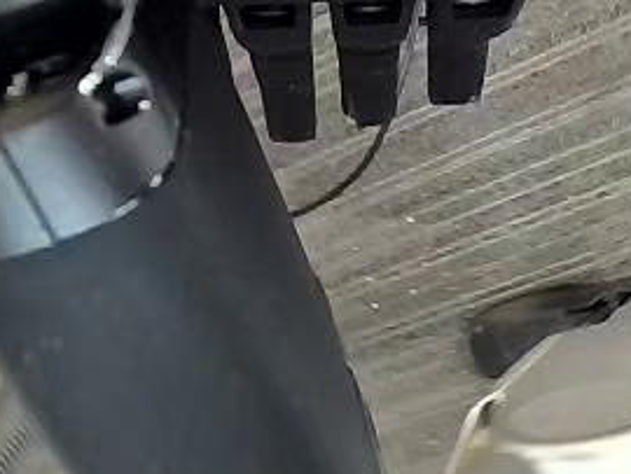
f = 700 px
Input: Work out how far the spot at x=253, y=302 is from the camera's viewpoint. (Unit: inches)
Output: Roughly 3.5 inches.
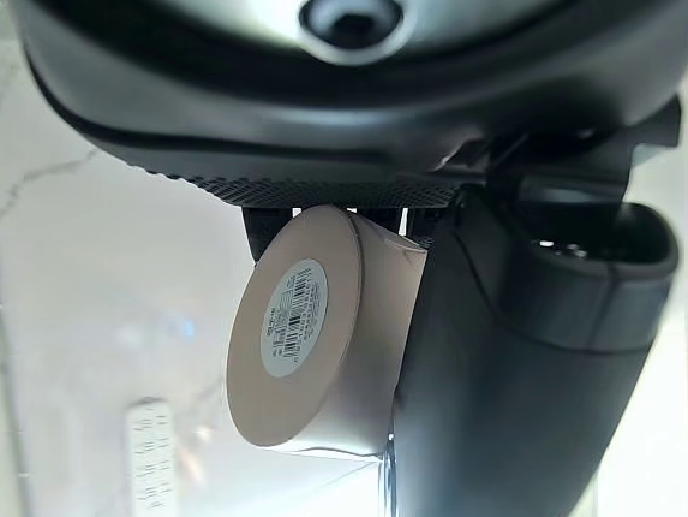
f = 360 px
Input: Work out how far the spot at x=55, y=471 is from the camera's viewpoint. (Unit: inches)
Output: Roughly 22.2 inches.
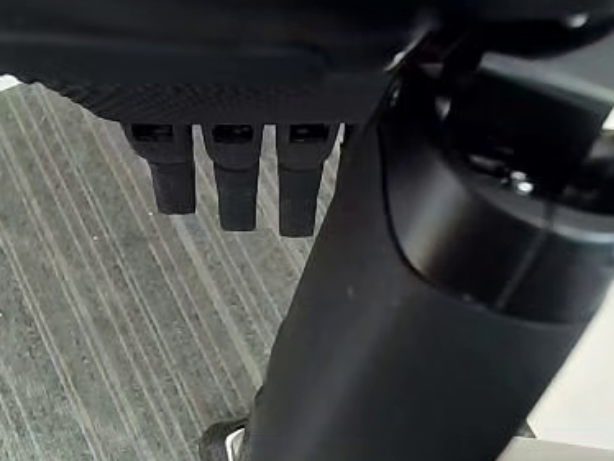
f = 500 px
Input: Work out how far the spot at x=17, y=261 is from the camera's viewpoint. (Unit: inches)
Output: Roughly 22.6 inches.
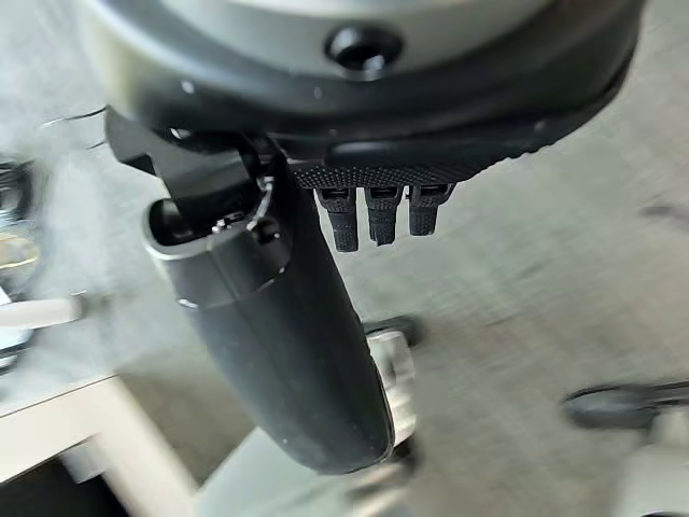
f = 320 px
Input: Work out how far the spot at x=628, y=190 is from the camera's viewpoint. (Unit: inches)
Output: Roughly 20.9 inches.
